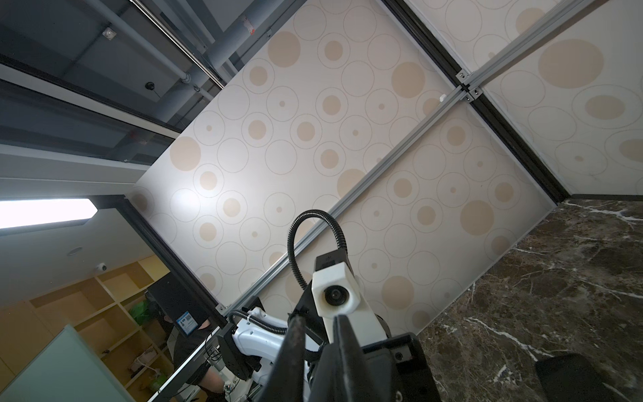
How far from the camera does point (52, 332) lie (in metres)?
2.596

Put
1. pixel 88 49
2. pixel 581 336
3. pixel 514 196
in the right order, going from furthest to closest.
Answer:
pixel 88 49
pixel 514 196
pixel 581 336

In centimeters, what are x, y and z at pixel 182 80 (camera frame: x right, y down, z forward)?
(-138.1, -111.8, 223.3)

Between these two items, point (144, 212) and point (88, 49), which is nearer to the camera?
point (144, 212)

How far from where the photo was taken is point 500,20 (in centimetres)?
50.7

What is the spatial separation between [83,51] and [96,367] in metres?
2.593

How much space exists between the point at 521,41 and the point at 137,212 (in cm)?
112.2

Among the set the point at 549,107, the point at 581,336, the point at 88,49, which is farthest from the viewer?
the point at 88,49

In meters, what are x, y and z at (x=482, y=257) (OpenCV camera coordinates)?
(0.510, 0.167, 0.719)

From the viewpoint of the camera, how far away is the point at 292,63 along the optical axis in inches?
28.38

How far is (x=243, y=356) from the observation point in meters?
0.402

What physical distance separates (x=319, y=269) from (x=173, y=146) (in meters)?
0.763

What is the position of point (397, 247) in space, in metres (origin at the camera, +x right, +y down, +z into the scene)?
(0.243, 0.140, 0.729)

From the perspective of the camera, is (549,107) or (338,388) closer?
(338,388)

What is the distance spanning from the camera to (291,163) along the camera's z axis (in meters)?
0.731

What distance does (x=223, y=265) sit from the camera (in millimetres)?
749

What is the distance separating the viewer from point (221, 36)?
2.226 meters

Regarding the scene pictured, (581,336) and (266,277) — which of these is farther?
(266,277)

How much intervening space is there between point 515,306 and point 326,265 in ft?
1.881

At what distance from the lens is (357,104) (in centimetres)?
71.9

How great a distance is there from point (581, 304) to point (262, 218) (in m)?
0.763

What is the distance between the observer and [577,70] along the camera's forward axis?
460 millimetres

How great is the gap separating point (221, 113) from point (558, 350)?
0.964m
